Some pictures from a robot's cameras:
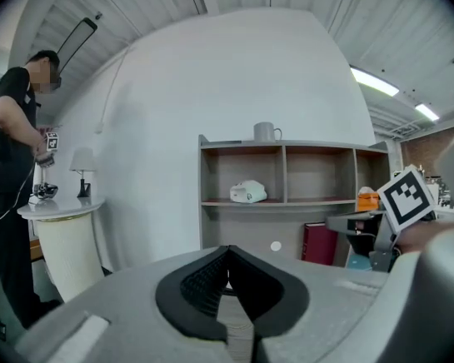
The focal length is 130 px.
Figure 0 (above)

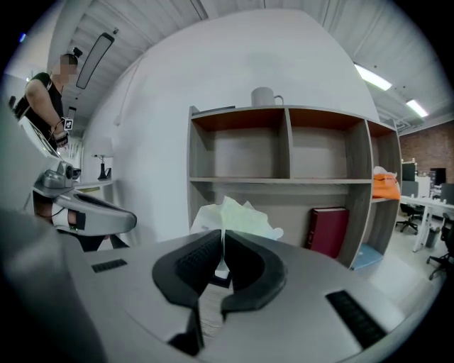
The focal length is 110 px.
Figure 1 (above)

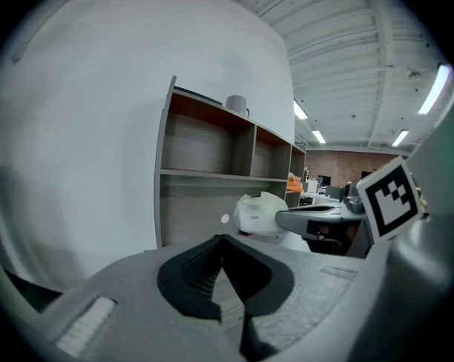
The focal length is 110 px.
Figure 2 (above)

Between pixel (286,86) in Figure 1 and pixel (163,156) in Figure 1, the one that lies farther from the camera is pixel (163,156) in Figure 1.
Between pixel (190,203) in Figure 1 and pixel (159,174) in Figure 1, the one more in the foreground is pixel (190,203) in Figure 1.
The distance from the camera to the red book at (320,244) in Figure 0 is 45 cm.
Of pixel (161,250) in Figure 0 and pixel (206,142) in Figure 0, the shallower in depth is pixel (206,142) in Figure 0.
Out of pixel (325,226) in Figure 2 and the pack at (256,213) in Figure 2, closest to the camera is pixel (325,226) in Figure 2.
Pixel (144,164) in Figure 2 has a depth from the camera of 32 cm.
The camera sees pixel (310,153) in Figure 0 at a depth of 49 cm.
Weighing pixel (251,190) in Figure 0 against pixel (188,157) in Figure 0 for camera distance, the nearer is pixel (251,190) in Figure 0.
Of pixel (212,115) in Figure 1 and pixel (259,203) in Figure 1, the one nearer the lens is pixel (212,115) in Figure 1.
